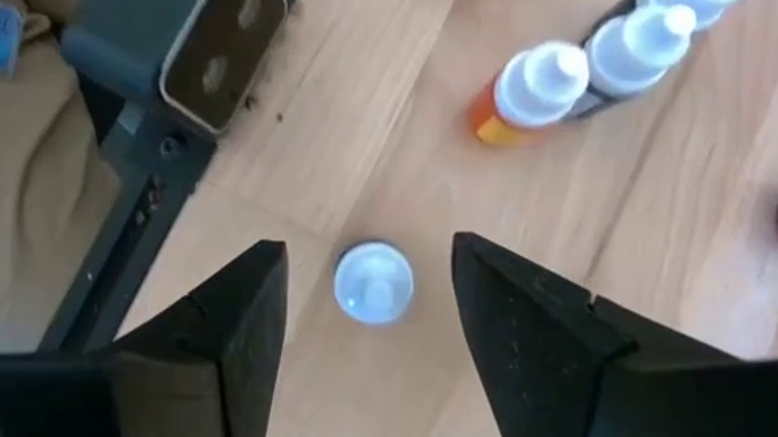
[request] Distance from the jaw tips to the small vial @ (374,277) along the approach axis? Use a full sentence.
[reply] Moving straight along its axis, the tool tip reaches the level of the small vial @ (374,277) after 1.3 centimeters.
